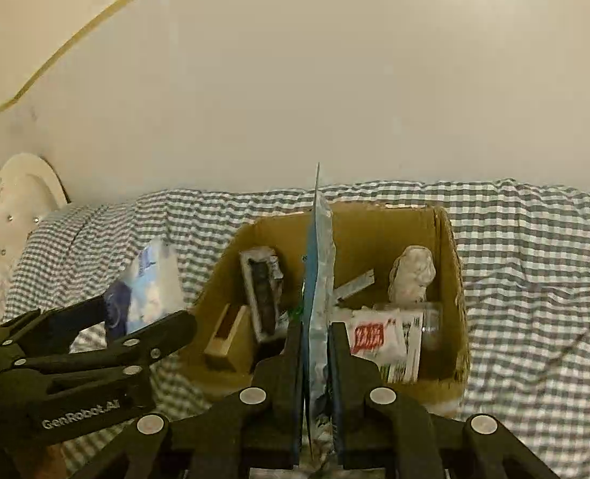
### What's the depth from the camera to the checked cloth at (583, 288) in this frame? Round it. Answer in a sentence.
In this image, the depth of the checked cloth at (583, 288) is roughly 0.34 m.

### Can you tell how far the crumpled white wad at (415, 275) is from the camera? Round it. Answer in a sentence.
In this image, the depth of the crumpled white wad at (415, 275) is roughly 0.38 m.

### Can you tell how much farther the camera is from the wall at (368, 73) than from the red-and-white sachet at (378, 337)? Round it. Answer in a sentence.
The camera's distance to the wall at (368, 73) is greater than its distance to the red-and-white sachet at (378, 337) by 0.13 m.

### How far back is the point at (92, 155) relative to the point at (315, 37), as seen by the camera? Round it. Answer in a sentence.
In this image, the point at (92, 155) is behind the point at (315, 37) by roughly 0.33 m.

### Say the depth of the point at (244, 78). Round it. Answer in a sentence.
The distance between the lens and the point at (244, 78) is 0.51 m.

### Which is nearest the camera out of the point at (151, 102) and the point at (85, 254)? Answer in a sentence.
When the point at (151, 102) and the point at (85, 254) are compared by distance to the camera, the closer is the point at (151, 102).

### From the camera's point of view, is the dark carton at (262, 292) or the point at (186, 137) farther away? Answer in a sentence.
Of the point at (186, 137) and the dark carton at (262, 292), the one sitting further away is the point at (186, 137).

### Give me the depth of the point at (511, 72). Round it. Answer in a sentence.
Measured from the camera, the point at (511, 72) is 0.36 m away.

